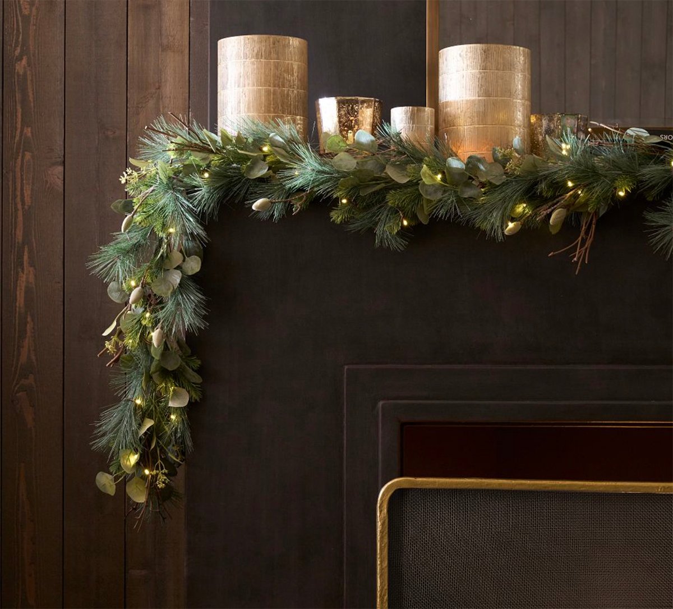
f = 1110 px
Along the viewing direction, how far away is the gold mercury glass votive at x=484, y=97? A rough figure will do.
Roughly 185 cm.
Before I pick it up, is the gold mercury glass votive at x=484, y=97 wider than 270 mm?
no
